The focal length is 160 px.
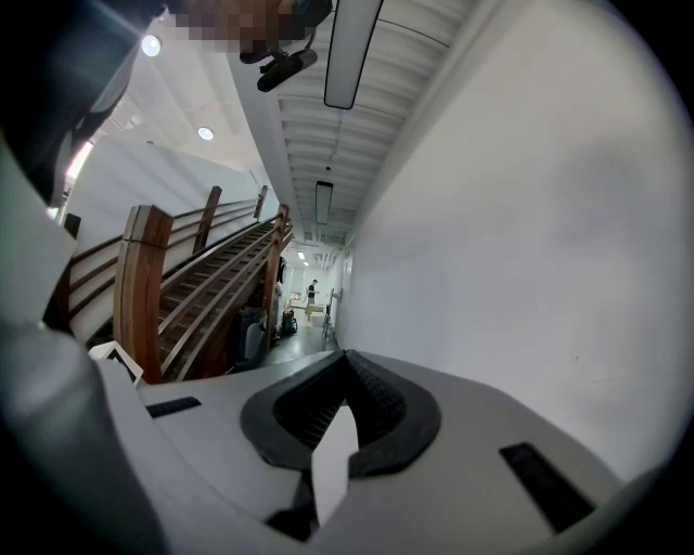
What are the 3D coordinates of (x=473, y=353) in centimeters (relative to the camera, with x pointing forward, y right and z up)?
(48.8, 47.4, -30.5)

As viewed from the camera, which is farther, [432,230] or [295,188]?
[295,188]

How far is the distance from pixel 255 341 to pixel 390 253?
2.02m

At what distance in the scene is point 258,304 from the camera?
7.163ft

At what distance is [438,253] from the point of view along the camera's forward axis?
0.76 metres

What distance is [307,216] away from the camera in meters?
3.05

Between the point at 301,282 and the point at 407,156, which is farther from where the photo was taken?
the point at 301,282

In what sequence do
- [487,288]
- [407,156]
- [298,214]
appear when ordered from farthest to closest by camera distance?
[298,214], [407,156], [487,288]

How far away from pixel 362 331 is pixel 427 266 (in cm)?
107.7

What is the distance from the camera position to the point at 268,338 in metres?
2.17

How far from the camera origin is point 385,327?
121.7 cm

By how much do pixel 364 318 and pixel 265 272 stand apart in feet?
5.10

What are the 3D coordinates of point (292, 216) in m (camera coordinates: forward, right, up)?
(2.899, -1.033, 1.066)

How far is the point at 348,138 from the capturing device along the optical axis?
1279 mm

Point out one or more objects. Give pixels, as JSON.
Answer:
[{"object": "wooden staircase", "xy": [163, 292]}, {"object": "white wall", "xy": [519, 217]}]

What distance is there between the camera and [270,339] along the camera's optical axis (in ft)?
7.46

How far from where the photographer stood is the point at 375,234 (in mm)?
1658

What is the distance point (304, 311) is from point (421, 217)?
2.86m
